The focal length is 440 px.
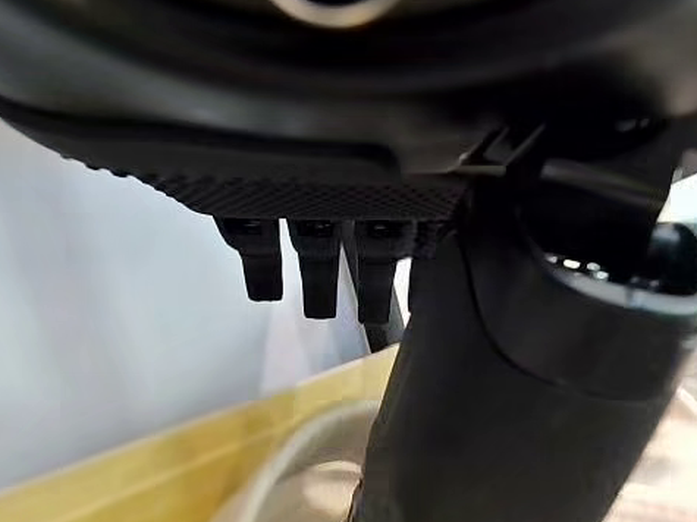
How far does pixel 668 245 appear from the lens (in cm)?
5.5

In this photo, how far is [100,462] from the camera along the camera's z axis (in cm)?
22.0

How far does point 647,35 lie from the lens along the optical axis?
1.74 inches

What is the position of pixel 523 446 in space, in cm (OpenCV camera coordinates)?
(2.4, 2.5, 5.8)

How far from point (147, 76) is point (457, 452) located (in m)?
0.062

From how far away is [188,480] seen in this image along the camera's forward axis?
0.240 meters

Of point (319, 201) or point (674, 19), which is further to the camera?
point (319, 201)

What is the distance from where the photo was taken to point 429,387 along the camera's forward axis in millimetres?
65

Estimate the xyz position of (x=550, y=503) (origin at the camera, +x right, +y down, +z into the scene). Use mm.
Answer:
(30, 36, 61)

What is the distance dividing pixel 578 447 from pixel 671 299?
0.074 feet

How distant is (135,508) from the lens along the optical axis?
0.728 ft

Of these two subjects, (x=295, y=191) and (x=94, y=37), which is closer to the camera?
(x=94, y=37)

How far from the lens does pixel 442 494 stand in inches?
2.62

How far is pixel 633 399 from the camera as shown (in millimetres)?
53

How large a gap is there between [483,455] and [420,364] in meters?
0.016

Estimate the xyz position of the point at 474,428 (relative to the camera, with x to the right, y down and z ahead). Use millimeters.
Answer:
(18, 24, 60)

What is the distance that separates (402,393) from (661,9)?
0.189 ft

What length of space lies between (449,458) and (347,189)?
0.148ft

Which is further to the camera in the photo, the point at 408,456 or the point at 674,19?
the point at 408,456

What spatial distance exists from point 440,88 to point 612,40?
0.017 m

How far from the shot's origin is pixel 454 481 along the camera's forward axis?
65 mm
